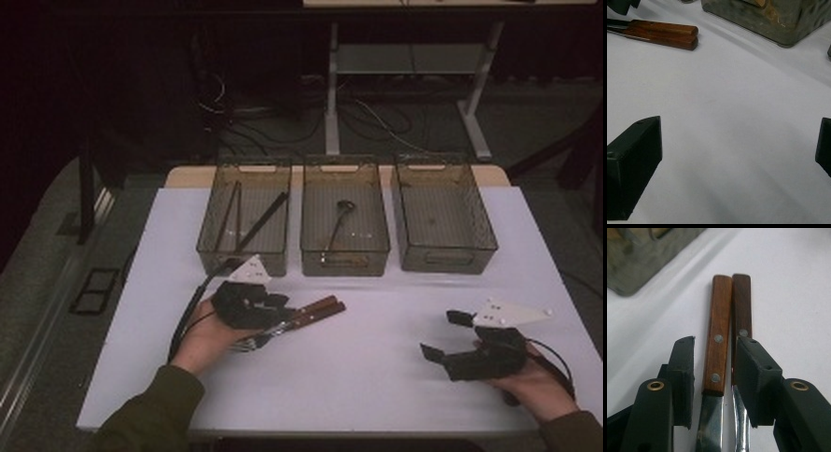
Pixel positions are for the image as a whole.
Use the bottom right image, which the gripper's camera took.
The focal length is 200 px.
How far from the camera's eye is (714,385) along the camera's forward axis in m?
0.12

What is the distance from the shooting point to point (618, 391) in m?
0.12

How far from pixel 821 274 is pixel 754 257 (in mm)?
69

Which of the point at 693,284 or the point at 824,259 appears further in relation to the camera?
the point at 824,259

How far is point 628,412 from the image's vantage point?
6.0 centimetres

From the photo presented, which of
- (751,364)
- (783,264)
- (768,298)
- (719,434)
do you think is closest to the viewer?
(751,364)

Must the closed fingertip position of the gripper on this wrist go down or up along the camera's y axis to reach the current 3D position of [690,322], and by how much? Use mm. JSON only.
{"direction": "up", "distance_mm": 21}

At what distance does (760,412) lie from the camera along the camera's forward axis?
77mm

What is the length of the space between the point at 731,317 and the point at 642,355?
7.1 centimetres

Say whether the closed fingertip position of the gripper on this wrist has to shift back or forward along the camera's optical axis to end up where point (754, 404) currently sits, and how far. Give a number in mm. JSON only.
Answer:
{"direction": "back", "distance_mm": 37}

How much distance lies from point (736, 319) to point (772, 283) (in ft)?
0.22

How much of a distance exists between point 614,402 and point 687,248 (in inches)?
6.09

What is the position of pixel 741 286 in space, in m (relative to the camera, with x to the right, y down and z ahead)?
(0.017, -0.043, 0.167)

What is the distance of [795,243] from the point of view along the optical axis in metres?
0.23

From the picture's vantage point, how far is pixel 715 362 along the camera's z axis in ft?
0.42

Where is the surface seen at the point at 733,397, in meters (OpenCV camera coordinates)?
(0.009, 0.036, 0.129)

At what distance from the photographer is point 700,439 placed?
0.339ft

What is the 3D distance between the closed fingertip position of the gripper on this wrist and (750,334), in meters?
0.04

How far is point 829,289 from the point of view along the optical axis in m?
0.20

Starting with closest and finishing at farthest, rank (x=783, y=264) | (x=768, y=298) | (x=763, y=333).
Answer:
(x=763, y=333), (x=768, y=298), (x=783, y=264)

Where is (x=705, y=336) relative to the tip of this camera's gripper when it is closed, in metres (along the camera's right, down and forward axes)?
(-0.007, -0.010, 0.036)

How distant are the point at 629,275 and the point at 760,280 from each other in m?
0.12

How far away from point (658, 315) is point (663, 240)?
6.0 centimetres

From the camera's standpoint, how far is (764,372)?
0.07 meters

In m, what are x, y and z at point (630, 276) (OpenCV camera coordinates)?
(-0.064, -0.046, 0.141)

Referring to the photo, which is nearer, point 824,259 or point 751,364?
point 751,364

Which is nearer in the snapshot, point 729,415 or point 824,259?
point 729,415
